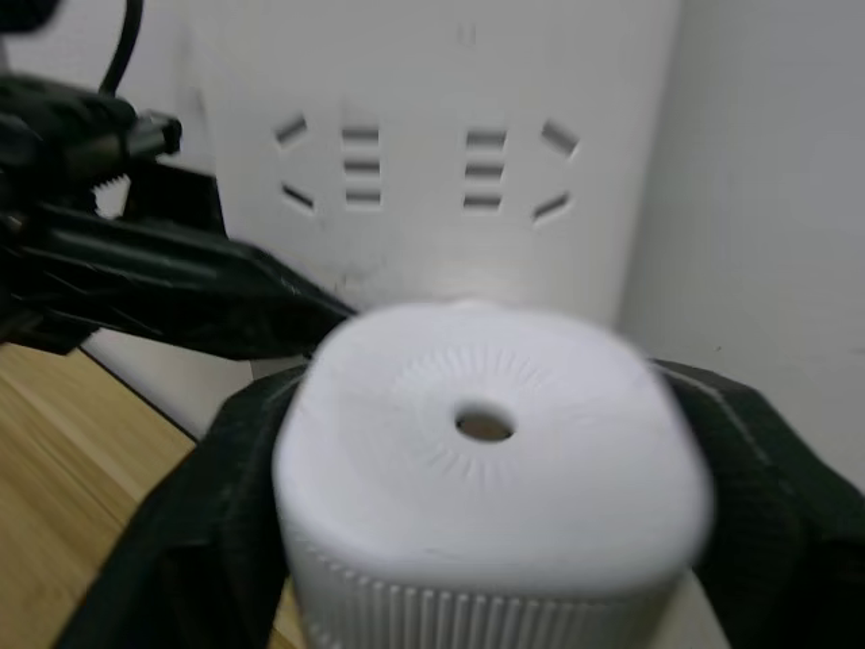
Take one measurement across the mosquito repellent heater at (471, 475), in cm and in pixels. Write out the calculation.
Physical size ≈ 5.6 cm
Endpoints: (273, 475), (708, 475)
Size in pixels = 708 - 273 = 435 px
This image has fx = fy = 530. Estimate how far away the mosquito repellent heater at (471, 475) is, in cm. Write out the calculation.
Distance from the camera = focal length · physical size / size in pixels = 530 · 5.6 / 435 = 6.8 cm
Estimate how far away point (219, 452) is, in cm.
6.5
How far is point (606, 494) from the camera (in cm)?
6.4
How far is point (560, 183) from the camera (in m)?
0.099
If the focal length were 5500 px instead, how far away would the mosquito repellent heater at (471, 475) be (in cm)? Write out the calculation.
Distance from the camera = focal length · physical size / size in pixels = 5500 · 5.6 / 435 = 70.8 cm
